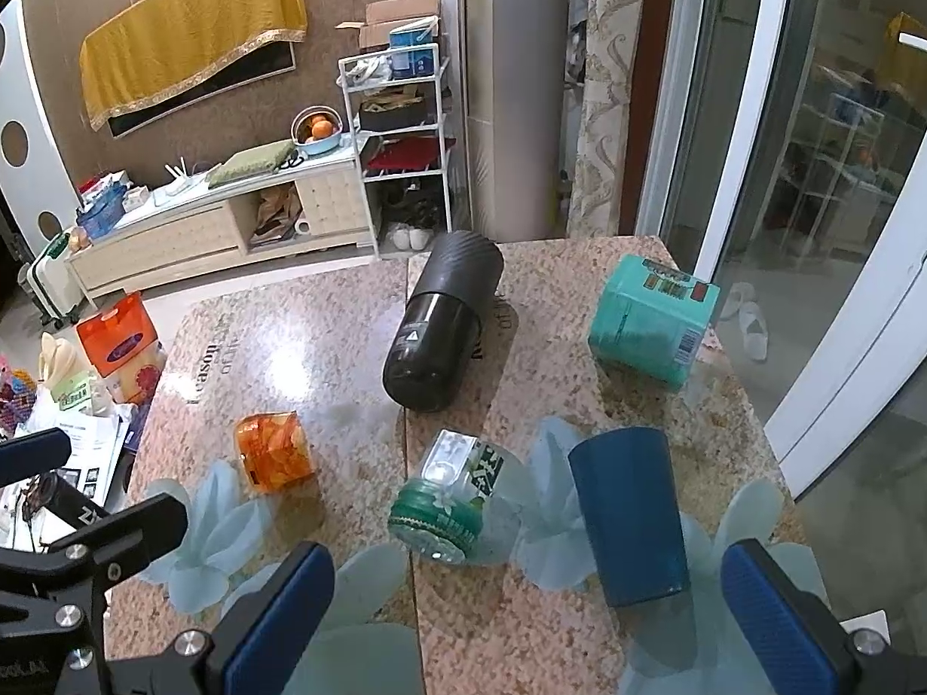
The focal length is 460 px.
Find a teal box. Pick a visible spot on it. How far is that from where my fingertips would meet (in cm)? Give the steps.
Where the fingertips would meet: pixel (534, 538), depth ≈ 12.9 cm
Teal box: pixel (653, 320), depth ≈ 36.8 cm
Forward = object depth - fingertip depth = 36.8 - 12.9 = 23.9 cm
Right of the fingertips ≈ 10.0 cm
Down from the fingertips ≈ -11.1 cm
Total distance = √(forward² + right² + down²) = √(23.9² + 10.0² + (-11.1)²) = 28.2 cm
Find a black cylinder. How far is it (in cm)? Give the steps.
Location: (442, 320)
Edges: (405, 307), (481, 336)
Size in pixels = √((481 - 405)² + (336 - 307)²) = 81 px
True size ≈ 7.4 cm
Distance from the camera = focal length × true size / size in pixels = 460 × 7.4 / 81 = 42.0 cm
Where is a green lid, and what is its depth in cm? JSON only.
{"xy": [450, 493], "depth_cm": 30.4}
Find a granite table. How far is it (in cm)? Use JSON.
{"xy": [525, 689], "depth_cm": 28.5}
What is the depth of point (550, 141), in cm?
149.5
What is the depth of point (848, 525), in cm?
103.5
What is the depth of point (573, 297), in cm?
51.0
